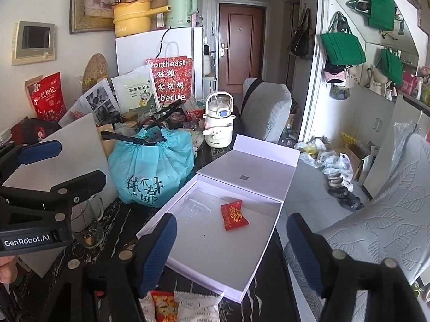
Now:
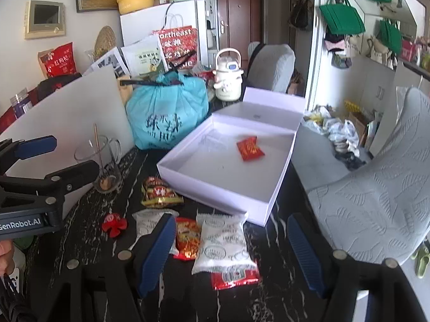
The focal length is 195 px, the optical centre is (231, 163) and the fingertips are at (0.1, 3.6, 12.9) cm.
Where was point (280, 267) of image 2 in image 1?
out of view
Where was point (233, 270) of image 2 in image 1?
out of view
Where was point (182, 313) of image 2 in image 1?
out of view
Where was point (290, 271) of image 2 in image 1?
out of view
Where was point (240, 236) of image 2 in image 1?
[213, 318]
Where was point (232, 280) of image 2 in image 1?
out of view
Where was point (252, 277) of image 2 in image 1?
out of view
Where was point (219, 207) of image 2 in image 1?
[197, 281]
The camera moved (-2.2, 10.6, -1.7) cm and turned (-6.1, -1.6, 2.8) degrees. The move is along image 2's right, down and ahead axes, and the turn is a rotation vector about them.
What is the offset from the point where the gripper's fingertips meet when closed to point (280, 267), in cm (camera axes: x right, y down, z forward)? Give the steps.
In image 1: out of view, so can't triangulate
Estimated depth ≈ 26.1 cm
Right of the camera ≈ 7.6 cm
Down from the camera ≈ 16.0 cm
From the fingertips = (right, down, depth) - fingertips = (7.6, 16.0, 26.1) - (0.1, 3.6, 12.9) = (7.5, 12.4, 13.2) cm
Would closing now pinch that exact spot? no
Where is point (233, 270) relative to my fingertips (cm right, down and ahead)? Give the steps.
In image 1: out of view, so can't triangulate
Estimated depth ≈ 24.1 cm
Right of the camera ≈ 0.4 cm
Down from the camera ≈ 14.9 cm
From the fingertips = (right, down, depth) - fingertips = (0.4, 14.9, 24.1) - (0.1, 3.6, 12.9) = (0.3, 11.3, 11.2) cm
Would closing now pinch that exact spot? no
